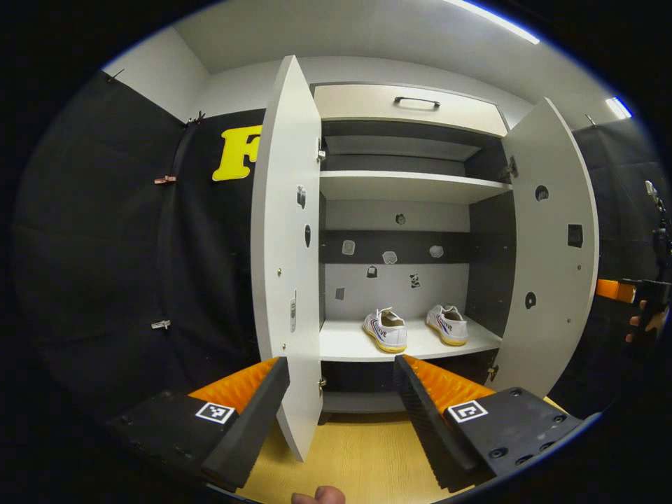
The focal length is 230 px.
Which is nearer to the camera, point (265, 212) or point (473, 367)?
point (265, 212)

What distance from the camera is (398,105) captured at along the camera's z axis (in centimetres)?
40.7

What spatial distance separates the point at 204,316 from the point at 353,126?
0.977 m

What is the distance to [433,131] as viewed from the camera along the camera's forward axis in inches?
17.67

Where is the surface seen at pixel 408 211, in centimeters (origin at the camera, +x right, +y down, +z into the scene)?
(23.3, -14.8, 68.4)

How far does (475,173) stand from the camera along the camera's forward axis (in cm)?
56.6

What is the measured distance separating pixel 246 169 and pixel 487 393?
3.341 ft

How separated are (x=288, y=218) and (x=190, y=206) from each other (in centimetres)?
80.6

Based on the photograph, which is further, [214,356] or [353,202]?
[214,356]

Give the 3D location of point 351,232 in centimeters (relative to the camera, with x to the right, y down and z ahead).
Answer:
(5.0, -7.2, 70.4)

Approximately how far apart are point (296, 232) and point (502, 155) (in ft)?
1.816

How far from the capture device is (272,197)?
21.5 centimetres

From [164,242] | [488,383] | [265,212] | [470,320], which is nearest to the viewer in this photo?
[265,212]

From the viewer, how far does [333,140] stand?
1.832 ft

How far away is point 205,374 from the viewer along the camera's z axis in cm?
77.7

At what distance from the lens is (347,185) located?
0.516m

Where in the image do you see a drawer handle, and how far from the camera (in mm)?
(416, 102), 402 mm

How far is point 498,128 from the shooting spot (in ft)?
1.240
